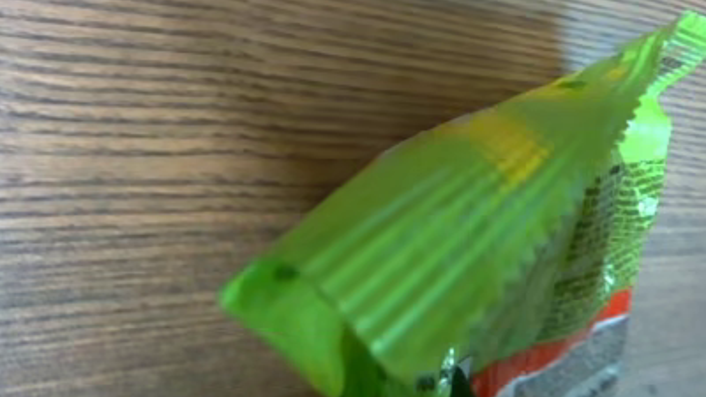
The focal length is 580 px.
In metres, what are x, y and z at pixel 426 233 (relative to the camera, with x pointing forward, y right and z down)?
(0.074, 0.010, 0.005)

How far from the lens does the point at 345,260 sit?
7.1 centimetres

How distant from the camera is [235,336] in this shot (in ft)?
0.44

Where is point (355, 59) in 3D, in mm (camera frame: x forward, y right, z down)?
(131, 1, -32)

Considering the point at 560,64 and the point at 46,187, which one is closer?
the point at 46,187

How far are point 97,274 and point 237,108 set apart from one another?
0.04 m

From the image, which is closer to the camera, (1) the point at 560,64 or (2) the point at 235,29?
(2) the point at 235,29

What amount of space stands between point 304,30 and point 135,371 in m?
0.08

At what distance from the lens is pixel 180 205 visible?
0.403 feet

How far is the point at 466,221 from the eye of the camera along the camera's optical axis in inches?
2.99

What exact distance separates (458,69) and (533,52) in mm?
25

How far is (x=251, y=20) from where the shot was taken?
12.0cm

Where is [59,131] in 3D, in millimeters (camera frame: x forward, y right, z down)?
(111, -54, -12)

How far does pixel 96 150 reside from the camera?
4.51 inches

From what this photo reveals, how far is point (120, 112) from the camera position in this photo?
115 millimetres

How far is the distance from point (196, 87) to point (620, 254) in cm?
10.9

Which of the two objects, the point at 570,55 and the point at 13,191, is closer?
the point at 13,191

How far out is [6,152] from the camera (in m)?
0.11

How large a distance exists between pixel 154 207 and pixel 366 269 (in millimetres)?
66

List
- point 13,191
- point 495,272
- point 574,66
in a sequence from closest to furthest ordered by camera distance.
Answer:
point 495,272, point 13,191, point 574,66

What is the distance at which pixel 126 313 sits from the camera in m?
0.12

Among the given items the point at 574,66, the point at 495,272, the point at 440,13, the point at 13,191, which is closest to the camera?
the point at 495,272
